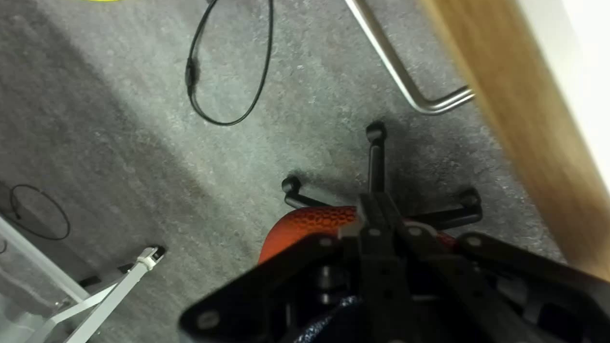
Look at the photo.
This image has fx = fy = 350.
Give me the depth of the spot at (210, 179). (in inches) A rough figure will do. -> 50 inches
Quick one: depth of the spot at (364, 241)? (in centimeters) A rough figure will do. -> 12 centimeters
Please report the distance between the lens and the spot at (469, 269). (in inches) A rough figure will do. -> 4 inches
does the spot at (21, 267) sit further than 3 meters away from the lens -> no
